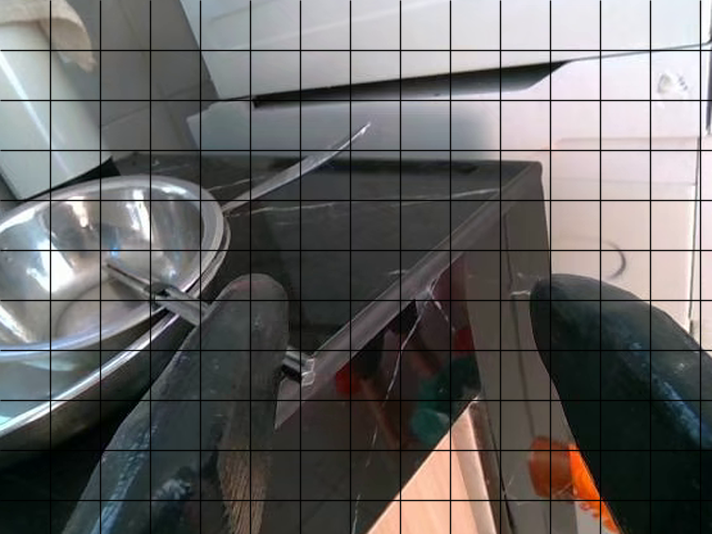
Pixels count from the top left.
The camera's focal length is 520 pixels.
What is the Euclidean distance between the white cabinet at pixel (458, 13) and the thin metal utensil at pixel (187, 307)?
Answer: About 273 mm.
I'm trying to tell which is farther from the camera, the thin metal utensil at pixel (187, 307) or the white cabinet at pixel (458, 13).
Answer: The white cabinet.
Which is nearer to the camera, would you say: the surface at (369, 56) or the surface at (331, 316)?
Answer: The surface at (331, 316).
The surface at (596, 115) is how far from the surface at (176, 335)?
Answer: About 271 mm.
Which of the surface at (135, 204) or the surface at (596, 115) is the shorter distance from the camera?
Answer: The surface at (135, 204).
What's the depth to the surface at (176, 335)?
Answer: About 201 mm.
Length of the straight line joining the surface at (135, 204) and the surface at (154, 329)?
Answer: About 102 mm.
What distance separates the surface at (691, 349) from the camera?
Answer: About 68 mm.
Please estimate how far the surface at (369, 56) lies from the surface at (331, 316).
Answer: About 266 mm.
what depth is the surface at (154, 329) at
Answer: About 192 mm.
